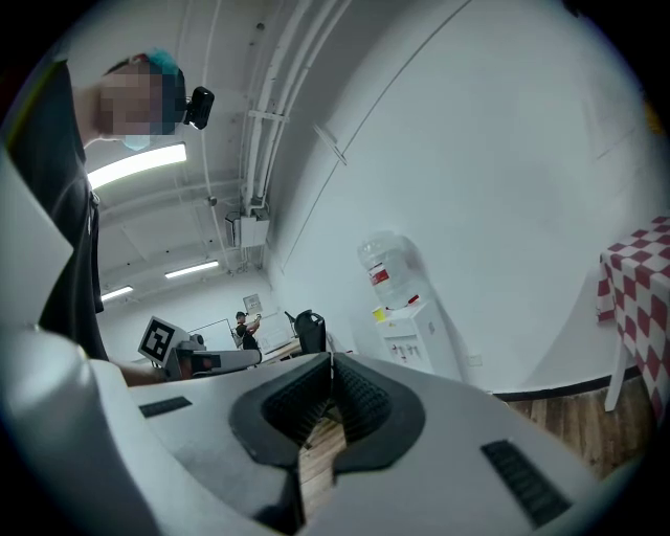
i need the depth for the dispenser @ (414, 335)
about 0.763 metres
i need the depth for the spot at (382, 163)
about 0.911 metres
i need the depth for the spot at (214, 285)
about 3.796 metres
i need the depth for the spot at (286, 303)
about 3.676 metres
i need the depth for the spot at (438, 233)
about 0.773 metres
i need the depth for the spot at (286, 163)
about 2.001 metres
